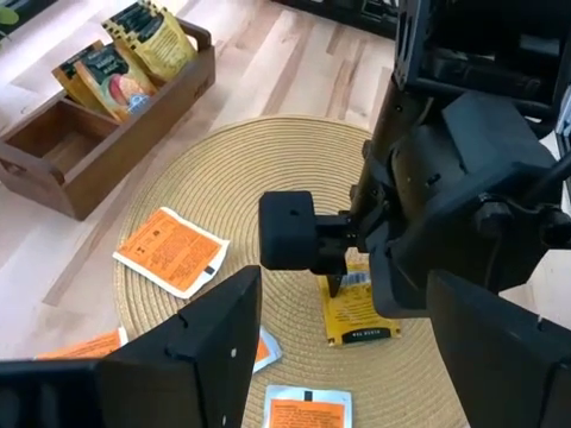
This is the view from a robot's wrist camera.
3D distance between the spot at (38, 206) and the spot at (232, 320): 35.4 cm.
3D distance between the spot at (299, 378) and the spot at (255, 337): 22.9 cm.
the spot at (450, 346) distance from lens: 8.8 cm.
